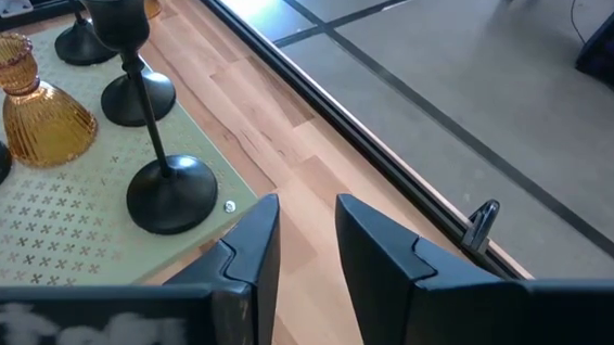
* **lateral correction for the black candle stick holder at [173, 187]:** Left: 0.089 meters
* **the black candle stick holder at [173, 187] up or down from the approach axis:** Down
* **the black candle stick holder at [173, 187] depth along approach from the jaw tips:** 0.133 meters
